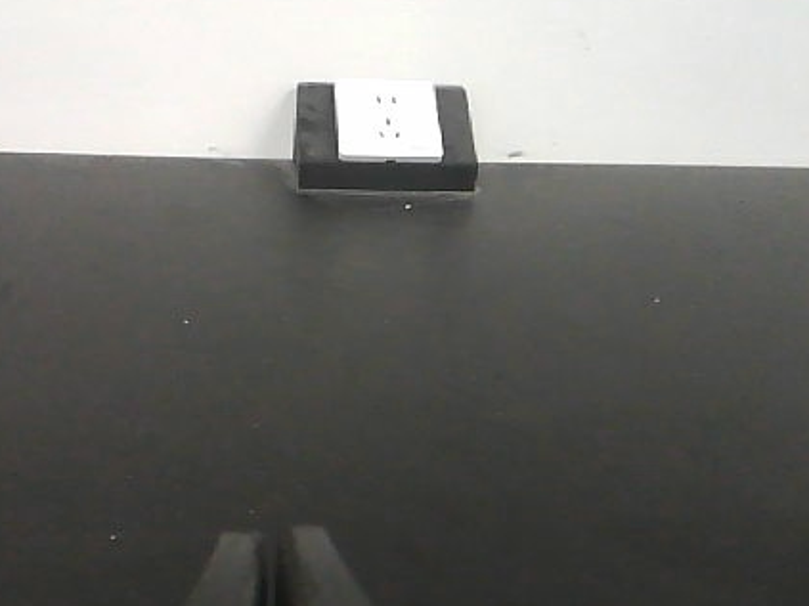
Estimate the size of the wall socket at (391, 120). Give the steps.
Physical size ≈ 8.5 cm
Edges: (337, 120), (438, 120)
Size in pixels = 438 − 337 = 101 px
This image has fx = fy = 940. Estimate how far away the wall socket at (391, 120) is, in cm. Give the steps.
Depth = focal length × physical size / size in pixels = 940 × 8.5 / 101 = 79.1 cm
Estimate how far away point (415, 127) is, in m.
0.78
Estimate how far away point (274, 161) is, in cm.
84.1
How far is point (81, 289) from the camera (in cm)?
57.6
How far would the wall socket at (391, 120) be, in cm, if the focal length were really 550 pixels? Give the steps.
Depth = focal length × physical size / size in pixels = 550 × 8.5 / 101 = 46.3 cm
